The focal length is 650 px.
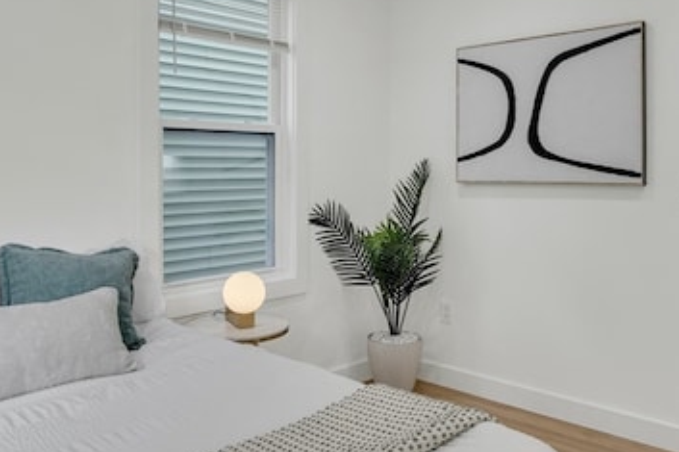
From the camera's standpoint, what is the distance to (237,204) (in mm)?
3325

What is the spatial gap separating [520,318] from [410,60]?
1.61m

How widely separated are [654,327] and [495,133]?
1223mm

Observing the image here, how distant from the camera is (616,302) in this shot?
3.16 metres

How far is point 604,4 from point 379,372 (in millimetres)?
2212

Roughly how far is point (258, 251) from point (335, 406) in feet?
5.87

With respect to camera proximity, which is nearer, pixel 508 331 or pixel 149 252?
pixel 149 252

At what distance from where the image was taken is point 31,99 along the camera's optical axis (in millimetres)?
2436

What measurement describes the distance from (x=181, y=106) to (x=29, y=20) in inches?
30.0

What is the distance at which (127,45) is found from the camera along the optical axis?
270 centimetres

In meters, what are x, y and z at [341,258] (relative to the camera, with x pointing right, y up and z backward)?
(0.01, -0.17, -3.67)

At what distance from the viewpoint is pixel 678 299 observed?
296cm

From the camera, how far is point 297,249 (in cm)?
348

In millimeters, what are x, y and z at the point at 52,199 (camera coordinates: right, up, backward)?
(-1092, 109, -2511)

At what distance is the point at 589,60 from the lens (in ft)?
10.1

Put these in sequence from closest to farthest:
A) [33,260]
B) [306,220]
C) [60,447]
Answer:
[60,447]
[33,260]
[306,220]

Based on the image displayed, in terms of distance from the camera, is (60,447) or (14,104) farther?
(14,104)

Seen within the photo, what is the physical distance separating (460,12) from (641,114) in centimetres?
118

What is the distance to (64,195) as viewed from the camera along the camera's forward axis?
2.55m

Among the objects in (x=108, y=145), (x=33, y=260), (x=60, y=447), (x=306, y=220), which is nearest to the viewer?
(x=60, y=447)

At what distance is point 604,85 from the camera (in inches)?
120

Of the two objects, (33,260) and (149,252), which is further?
(149,252)

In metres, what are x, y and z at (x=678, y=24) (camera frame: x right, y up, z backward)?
(1.53, 0.91, -2.85)
